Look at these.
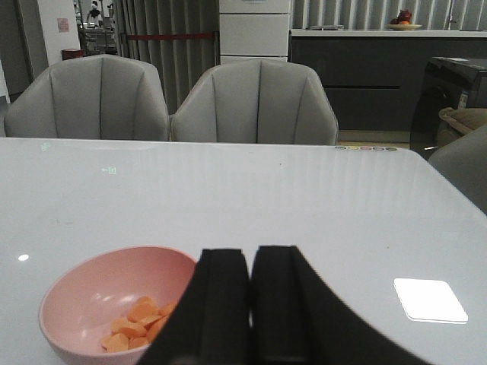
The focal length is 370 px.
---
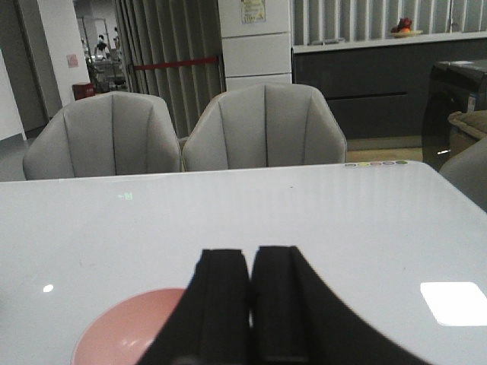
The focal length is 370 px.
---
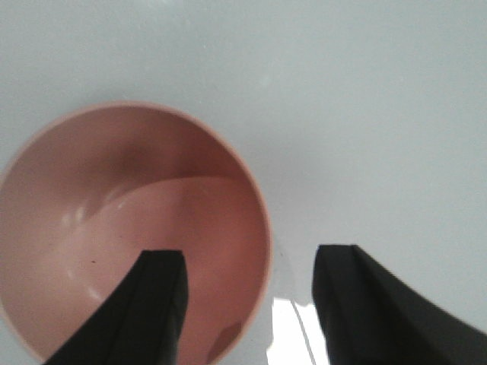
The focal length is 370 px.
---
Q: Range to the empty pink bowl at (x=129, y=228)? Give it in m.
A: approximately 0.223 meters
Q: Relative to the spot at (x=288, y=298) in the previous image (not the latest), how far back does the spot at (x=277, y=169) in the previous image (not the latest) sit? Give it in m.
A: approximately 0.801 meters
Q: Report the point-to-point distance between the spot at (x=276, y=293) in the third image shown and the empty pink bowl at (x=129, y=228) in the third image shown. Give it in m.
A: approximately 0.097 meters
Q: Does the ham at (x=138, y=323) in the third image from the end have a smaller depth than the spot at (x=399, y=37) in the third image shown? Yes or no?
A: no
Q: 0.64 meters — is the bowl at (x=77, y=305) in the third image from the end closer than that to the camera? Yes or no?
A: yes
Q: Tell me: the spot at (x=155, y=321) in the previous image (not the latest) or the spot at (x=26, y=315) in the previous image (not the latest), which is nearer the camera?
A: the spot at (x=155, y=321) in the previous image (not the latest)
